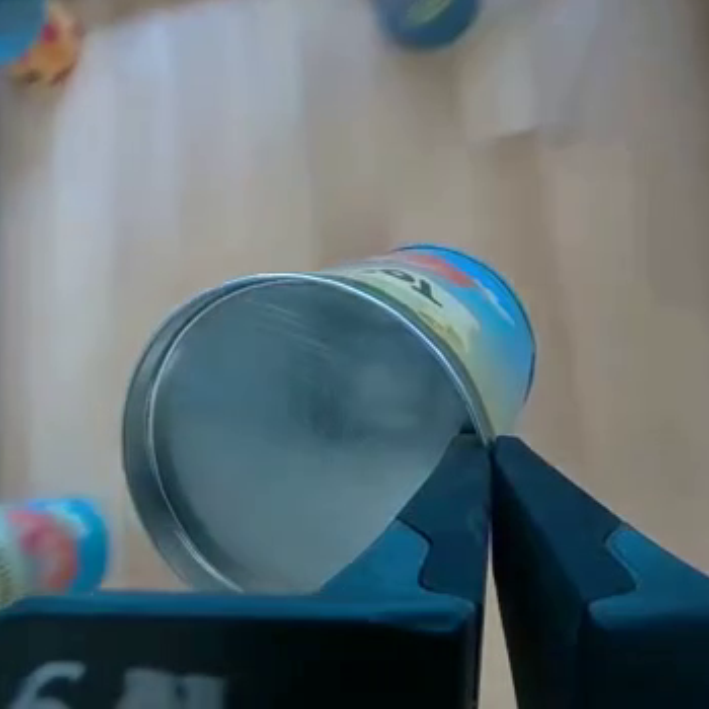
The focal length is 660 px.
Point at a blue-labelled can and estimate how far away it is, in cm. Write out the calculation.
Position in the image: (428, 9)
Opposite edges: (377, 14), (477, 14)
Size in the image = 477 - 377 = 100 px
True size ≈ 6.0 cm
Distance from the camera = focal length * true size / size in the image = 660 * 6.0 / 100 = 39.6 cm
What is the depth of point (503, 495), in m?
0.086
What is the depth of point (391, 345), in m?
0.125
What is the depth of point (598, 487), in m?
0.339
